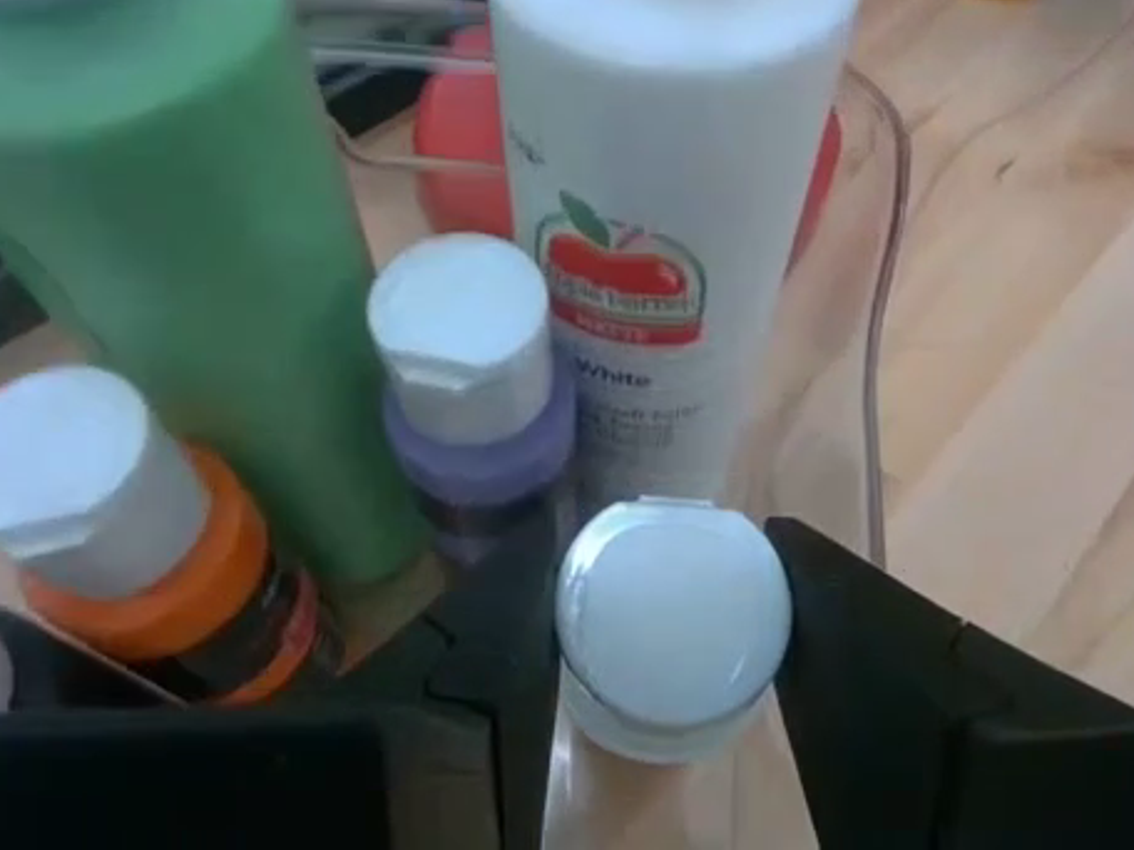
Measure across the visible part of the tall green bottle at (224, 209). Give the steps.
Physical span ≈ 4.6 cm
Edges: (79, 333), (329, 120)
Span in pixels = √((329 - 79)² + (333 - 120)²) = 328 px
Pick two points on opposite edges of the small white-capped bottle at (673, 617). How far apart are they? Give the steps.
Physical span ≈ 3.0 cm
Edges: (673, 500), (673, 764)
Span in pixels = 764 - 500 = 264 px
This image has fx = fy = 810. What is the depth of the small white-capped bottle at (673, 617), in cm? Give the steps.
Depth = focal length × physical span / span in pixels = 810 × 3.0 / 264 = 9.2 cm
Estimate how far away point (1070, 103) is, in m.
0.314
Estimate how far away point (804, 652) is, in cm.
8.8
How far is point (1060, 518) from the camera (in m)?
0.214
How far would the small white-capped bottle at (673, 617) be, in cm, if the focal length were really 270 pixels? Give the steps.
Depth = focal length × physical span / span in pixels = 270 × 3.0 / 264 = 3.1 cm
